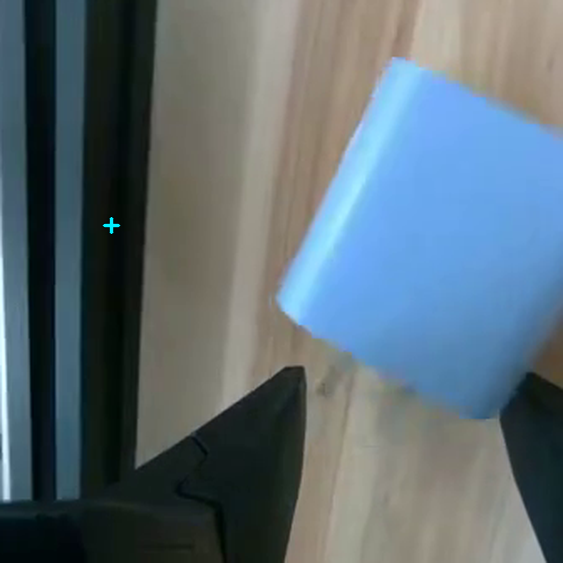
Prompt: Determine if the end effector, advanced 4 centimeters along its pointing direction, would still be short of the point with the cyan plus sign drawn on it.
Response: no

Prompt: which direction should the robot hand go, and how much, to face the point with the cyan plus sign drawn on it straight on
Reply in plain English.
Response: Getting the TCP in line with the point with the cyan plus sign drawn on it takes 6.2 centimeters left and 3.0 centimeters up.

